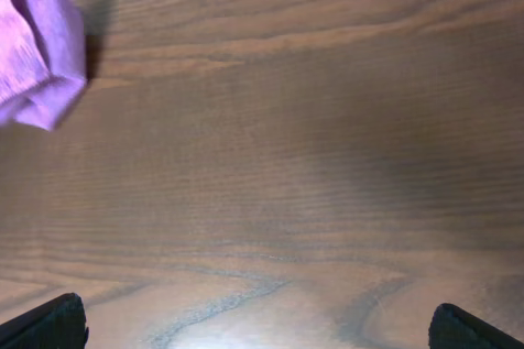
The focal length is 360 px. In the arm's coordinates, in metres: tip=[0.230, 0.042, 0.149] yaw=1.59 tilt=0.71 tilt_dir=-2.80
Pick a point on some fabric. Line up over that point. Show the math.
Fabric: at (15, 37)
Spot straight below the gripper: (319, 302)
Gap right in the picture ≈ -0.226 m
Gap up in the picture ≈ 0.201 m
Picture right, in the arm's axes = (cos(yaw), sin(yaw)) = (cos(1.59), sin(1.59)) = (-0.019, 1.000)
Picture up, in the arm's axes = (-sin(yaw), cos(yaw)) = (-1.000, -0.019)
Move = gap right × picture right + gap up × picture up = -0.226 × (-0.019, 1.000) + 0.201 × (-1.000, -0.019) = (-0.197, -0.230) m
Target = tip + move = (0.230, 0.042) + (-0.197, -0.230) = (0.033, -0.188) m
Length of the move = √((-0.197)² + (-0.230)²) = 0.303 m
Lined up before the move (within 0.02 m)? 0.303 ≥ 0.02, so no
